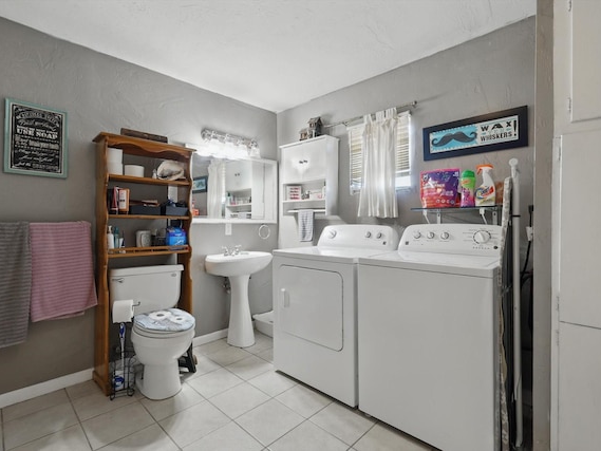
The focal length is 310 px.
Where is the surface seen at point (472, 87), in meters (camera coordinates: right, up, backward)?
(1.22, 0.98, -2.20)

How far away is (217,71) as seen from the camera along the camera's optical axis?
8.71 ft

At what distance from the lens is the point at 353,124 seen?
2.89 m

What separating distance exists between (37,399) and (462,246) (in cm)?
289

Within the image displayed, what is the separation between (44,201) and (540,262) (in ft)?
9.52

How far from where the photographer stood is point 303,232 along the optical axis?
3.13 m

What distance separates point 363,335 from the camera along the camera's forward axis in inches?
72.1

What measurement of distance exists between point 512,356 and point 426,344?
518 millimetres

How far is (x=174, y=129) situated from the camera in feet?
9.11

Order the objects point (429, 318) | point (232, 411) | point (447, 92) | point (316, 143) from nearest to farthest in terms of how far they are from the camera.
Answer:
point (429, 318) < point (232, 411) < point (447, 92) < point (316, 143)

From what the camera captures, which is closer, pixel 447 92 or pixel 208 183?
pixel 447 92

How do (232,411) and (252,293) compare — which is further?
(252,293)

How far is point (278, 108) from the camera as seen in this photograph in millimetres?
3492

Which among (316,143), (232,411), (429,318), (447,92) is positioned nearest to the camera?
(429,318)

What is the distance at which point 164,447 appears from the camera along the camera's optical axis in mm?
1616

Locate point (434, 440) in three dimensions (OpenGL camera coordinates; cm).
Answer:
(67, -108, -156)

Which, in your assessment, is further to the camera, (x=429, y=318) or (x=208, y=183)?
(x=208, y=183)

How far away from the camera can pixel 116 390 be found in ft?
6.96

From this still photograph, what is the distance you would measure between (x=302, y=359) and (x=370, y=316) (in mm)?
691

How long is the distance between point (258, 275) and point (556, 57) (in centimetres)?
291

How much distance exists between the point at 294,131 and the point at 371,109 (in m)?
0.97

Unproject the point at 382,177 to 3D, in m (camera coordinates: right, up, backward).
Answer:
(0.68, 0.39, -2.58)

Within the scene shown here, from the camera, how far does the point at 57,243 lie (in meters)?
2.08
